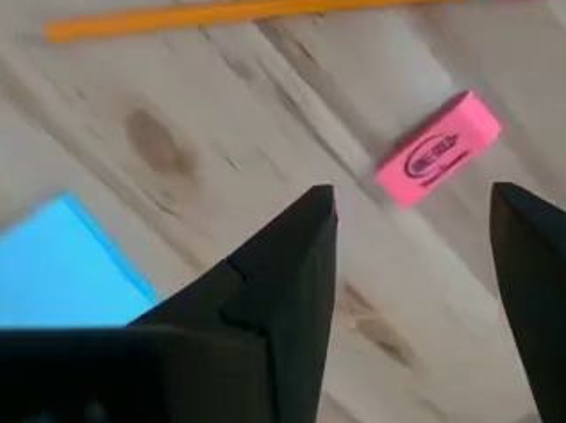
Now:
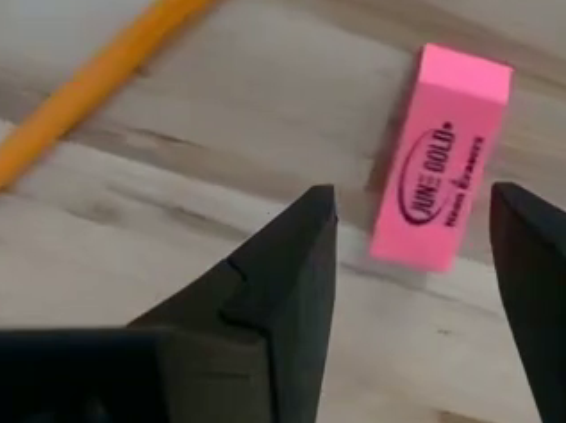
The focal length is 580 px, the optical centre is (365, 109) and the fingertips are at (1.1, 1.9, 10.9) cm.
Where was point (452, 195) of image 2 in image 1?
[436, 170]
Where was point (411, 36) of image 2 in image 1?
[465, 82]
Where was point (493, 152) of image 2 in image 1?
[467, 163]
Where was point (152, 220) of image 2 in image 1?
[266, 90]
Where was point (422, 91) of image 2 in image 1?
[454, 113]
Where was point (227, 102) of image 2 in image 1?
[351, 55]
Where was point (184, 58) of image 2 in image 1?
[346, 21]
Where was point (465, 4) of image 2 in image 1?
[500, 84]
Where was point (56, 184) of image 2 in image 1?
[228, 40]
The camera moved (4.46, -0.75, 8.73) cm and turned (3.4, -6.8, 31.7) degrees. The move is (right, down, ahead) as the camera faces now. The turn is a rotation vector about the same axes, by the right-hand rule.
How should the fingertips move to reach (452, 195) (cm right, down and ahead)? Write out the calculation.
In image 1: (436, 170)
Lens distortion: small
Without the rotation = (436, 170) rotated by (-3.4, 6.8, -31.7) degrees = (536, 138)
Parallax in x = 536 - 452 = 84 px
Pixels from centre = 536 - 365 = 171 px
Depth = (focal length * move right - pixels from centre * move ahead) / parallax = (580 * 4.46 - 171 * 8.73) / 84 = (2586.8 - 1492.83) / 84 = 1093.97 / 84 = 13.0 cm
Right of the camera = (x - centre x) * depth / focal length = (452 - 365) * 13.0 / 580 = 1.9 cm
Down from the camera = (y - centre y) * depth / focal length = (195 - 109) * 13.0 / 580 = 1.9 cm
Offset = (right, down, depth) - fingertips = (1.9, 1.9, 13.0) - (1.1, 1.9, 10.9) = (0.8, 0.0, 2.1) cm
Between the fingers? no
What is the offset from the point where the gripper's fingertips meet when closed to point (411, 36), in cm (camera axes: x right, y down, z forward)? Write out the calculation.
In image 1: (465, 82)
Lens distortion: small
Without the rotation = (465, 82) rotated by (-3.4, 6.8, -31.7) degrees = (513, 46)
Parallax in x = 513 - 411 = 102 px
Pixels from centre = 513 - 365 = 148 px
Depth = (focal length * move right - pixels from centre * move ahead) / parallax = (580 * 4.46 - 148 * 8.73) / 102 = (2586.8 - 1292.04) / 102 = 1294.76 / 102 = 12.7 cm
Right of the camera = (x - centre x) * depth / focal length = (411 - 365) * 12.7 / 580 = 1.0 cm
Down from the camera = (y - centre y) * depth / focal length = (36 - 109) * 12.7 / 580 = -1.6 cm
Offset = (right, down, depth) - fingertips = (1.0, -1.6, 12.7) - (1.1, 1.9, 10.9) = (-0.1, -3.5, 1.8) cm
Between the fingers? no
